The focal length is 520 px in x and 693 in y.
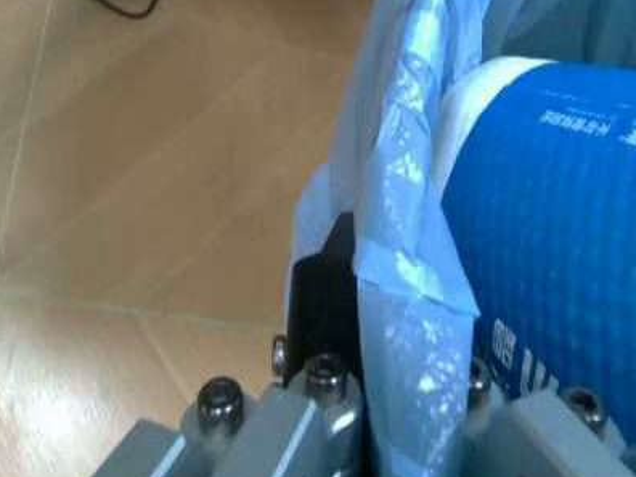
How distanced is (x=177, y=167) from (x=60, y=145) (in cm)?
18.5

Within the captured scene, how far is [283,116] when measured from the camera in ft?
3.155

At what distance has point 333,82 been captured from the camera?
3.287ft

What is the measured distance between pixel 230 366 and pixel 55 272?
28.7 centimetres

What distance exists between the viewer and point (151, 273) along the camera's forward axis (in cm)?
83.7

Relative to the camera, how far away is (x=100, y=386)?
0.781 meters

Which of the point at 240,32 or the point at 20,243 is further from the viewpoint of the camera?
the point at 240,32

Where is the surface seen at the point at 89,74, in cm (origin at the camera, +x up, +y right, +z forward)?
(20.7, -38.5, 88.8)

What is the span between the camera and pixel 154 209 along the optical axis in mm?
863

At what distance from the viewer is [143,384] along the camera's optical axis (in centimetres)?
79.6

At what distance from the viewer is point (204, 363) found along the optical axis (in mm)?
823

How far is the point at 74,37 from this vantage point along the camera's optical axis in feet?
2.942

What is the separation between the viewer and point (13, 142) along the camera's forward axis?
0.831m

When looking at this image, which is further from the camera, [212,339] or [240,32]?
[240,32]

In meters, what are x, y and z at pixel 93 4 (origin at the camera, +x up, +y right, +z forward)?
(0.307, -0.391, 0.920)

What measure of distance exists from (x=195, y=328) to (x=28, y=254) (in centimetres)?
26.4

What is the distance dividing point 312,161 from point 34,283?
1.542ft

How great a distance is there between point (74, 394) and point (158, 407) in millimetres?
119

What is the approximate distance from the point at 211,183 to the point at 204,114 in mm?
98

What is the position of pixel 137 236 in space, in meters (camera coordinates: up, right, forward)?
(0.002, -0.289, 0.845)
